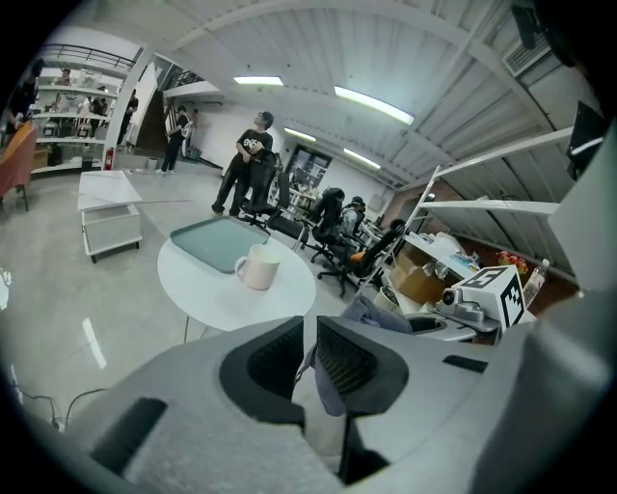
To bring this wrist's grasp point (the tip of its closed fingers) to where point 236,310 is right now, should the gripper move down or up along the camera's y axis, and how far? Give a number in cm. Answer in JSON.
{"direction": "down", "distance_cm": 8.3}

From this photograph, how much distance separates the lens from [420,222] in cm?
153.9

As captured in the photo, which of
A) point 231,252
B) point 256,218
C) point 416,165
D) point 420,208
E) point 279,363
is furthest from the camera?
point 416,165

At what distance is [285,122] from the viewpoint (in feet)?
12.181

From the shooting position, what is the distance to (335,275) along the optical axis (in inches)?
76.36

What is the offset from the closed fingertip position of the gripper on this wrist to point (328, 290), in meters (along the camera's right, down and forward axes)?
(0.230, 0.492, 1.612)

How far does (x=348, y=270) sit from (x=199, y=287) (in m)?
1.794

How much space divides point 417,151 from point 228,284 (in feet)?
12.778

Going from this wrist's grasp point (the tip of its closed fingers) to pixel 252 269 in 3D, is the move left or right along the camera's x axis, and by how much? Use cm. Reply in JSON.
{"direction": "left", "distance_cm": 14.3}

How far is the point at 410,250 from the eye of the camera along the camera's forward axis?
2.133 metres

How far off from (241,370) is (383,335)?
76 mm

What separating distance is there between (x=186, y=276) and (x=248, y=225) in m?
0.420

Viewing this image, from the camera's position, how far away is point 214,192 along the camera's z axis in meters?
2.511

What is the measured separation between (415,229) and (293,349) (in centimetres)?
201.1

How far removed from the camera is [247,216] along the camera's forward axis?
6.909ft

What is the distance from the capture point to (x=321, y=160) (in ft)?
14.758

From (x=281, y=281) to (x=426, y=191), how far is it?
1.874 meters

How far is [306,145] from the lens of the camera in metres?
4.401

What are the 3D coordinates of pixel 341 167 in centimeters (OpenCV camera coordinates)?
(109.3, -260.2, 442.6)

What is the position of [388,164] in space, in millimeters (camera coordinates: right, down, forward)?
(2315, -2384, 3636)

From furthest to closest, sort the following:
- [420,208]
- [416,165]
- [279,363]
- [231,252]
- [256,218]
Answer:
[416,165] > [256,218] > [420,208] > [231,252] > [279,363]

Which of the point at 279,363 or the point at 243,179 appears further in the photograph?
the point at 243,179

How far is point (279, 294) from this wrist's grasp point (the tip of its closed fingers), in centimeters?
29.5

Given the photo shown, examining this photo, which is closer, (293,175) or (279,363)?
(279,363)

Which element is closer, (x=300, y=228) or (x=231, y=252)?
(x=231, y=252)

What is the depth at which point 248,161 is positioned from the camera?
157.4 centimetres

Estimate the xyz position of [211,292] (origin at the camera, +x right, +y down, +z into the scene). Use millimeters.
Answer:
(-215, 104, 281)
